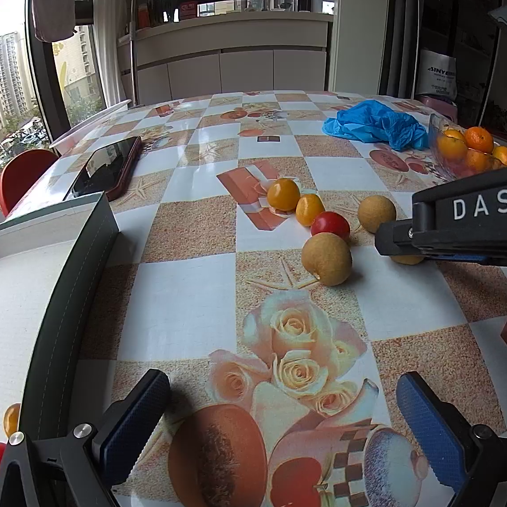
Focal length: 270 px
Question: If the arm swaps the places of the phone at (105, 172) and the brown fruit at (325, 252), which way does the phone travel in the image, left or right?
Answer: right

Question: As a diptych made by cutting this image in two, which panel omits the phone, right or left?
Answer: right

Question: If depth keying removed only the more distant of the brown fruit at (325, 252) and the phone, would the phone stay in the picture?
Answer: no

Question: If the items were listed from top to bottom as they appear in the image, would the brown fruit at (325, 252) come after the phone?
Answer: yes

